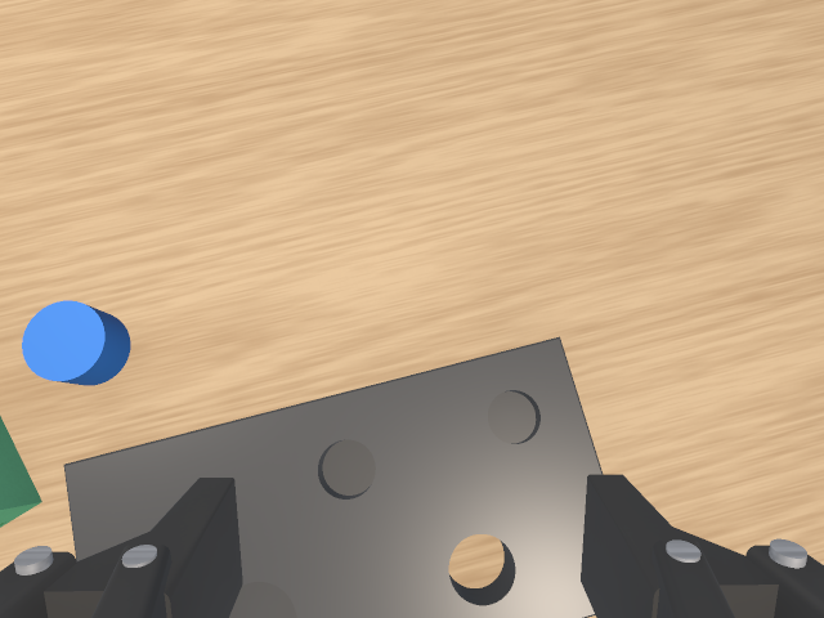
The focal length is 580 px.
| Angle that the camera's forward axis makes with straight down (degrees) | 12° |
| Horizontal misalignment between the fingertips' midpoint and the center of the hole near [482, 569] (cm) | 2.0 cm |
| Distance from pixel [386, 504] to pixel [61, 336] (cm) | 8.9 cm |
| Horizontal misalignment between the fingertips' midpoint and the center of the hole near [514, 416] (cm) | 3.3 cm |
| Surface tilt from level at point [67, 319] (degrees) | 0° |
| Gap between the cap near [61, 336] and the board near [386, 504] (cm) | 1.9 cm |
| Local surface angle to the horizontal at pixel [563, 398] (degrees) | 0° |
